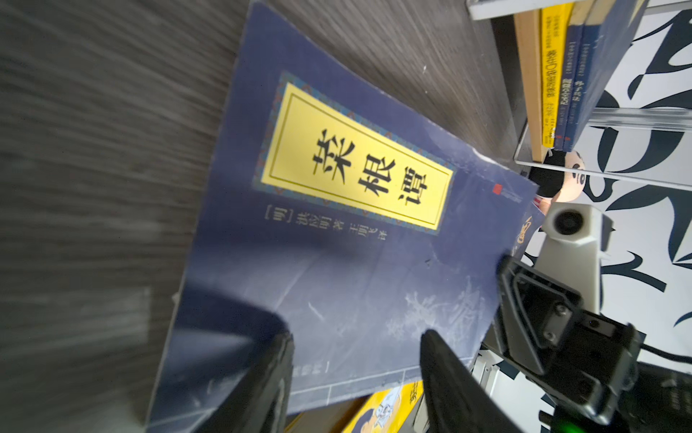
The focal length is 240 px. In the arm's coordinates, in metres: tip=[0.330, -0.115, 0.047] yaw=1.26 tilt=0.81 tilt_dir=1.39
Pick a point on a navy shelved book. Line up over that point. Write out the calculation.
Navy shelved book: pixel (361, 223)
Where the gripper would land: (326, 323)
Error right in the picture ≈ 0.021 m
Error up in the picture ≈ 0.037 m
Picture right, in the arm's axes = (cos(yaw), sin(yaw)) = (cos(1.26), sin(1.26)) = (0.306, 0.952)
Picture up, in the arm's axes = (-sin(yaw), cos(yaw)) = (-0.952, 0.306)
Move = error right * picture right + error up * picture up = 0.021 * (0.306, 0.952) + 0.037 * (-0.952, 0.306) = (-0.029, 0.031) m
Goal = tip + move = (0.330, -0.115) + (-0.029, 0.031) = (0.301, -0.084) m
Length of the move = sqrt((-0.029)^2 + 0.031^2) = 0.042 m
Lined up before moving (within 0.02 m)? 0.042 >= 0.02, so no
